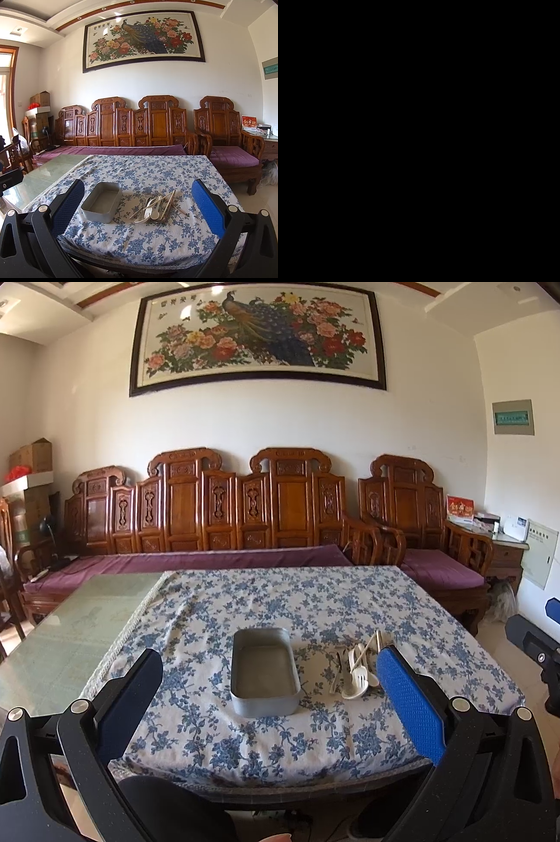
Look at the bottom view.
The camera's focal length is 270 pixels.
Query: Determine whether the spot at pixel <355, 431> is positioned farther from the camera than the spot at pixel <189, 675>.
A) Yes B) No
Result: A) Yes
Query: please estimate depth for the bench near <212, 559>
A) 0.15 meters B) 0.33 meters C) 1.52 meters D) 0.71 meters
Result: C) 1.52 meters
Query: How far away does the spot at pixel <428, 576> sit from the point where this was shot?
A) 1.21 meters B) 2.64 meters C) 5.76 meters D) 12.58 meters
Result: A) 1.21 meters
